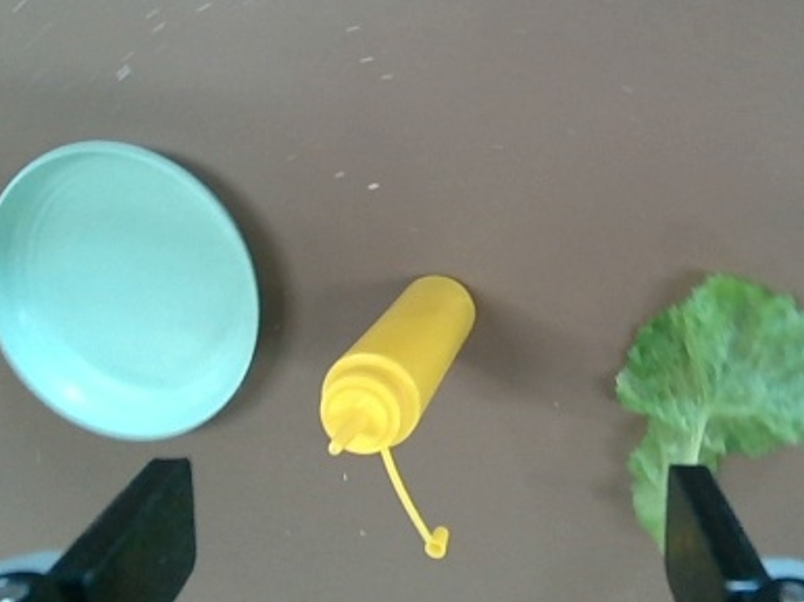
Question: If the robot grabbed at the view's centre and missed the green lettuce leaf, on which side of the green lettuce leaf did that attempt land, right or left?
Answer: left

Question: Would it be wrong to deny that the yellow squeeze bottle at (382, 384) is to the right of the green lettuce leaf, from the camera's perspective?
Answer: no

